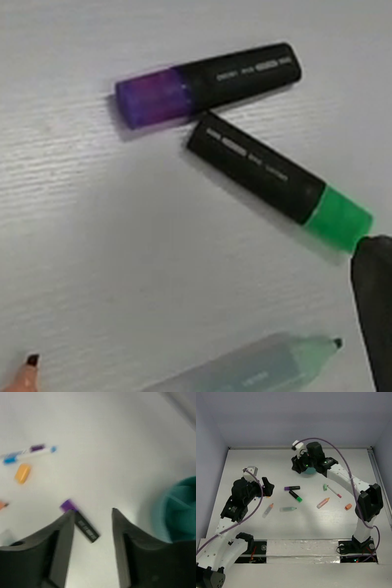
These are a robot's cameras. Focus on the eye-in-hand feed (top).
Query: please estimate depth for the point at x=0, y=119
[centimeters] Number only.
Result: 36.4
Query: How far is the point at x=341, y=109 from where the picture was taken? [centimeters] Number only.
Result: 43.4
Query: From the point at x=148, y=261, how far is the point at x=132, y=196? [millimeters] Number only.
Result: 33
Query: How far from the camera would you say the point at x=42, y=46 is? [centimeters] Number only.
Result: 38.1
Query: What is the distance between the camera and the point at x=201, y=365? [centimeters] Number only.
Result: 36.7
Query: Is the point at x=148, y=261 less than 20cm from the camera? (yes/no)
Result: no
